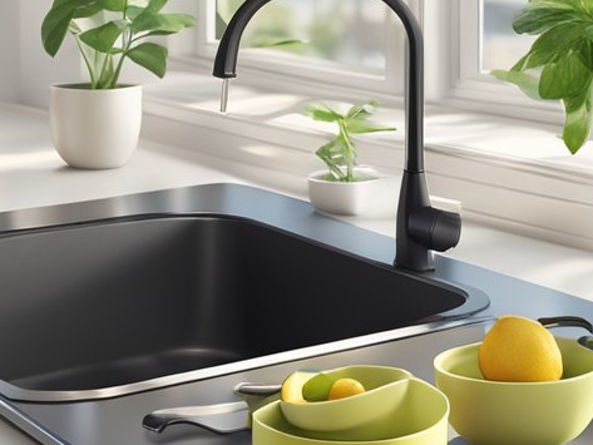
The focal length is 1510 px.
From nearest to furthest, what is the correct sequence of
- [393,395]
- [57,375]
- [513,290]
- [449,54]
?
[393,395], [513,290], [57,375], [449,54]

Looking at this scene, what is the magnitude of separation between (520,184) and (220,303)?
391 millimetres

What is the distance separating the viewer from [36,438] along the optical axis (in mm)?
1074

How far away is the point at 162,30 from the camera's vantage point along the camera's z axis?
214 cm

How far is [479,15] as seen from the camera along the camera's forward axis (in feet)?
6.96

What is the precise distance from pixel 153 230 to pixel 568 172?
50 centimetres

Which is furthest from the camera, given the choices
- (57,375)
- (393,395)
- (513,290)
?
(57,375)

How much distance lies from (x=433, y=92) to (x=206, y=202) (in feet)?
1.42

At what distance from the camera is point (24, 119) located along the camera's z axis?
2669mm

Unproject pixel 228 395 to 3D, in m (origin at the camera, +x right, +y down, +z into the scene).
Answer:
(-0.05, 0.13, 1.15)

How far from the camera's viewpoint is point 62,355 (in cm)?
175

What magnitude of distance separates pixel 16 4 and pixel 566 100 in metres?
1.63

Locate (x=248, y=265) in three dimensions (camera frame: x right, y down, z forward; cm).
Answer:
(-6, 5, 182)

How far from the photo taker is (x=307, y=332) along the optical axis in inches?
67.1

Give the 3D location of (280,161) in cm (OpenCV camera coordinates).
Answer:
(-2, -9, 218)

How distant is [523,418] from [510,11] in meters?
1.19

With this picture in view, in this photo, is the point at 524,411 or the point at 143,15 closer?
the point at 524,411

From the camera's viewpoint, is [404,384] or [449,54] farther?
[449,54]

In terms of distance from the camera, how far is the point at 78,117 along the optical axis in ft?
7.14

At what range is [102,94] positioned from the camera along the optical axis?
2.17 metres

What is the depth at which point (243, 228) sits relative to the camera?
182 centimetres

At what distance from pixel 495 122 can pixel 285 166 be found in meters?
0.31
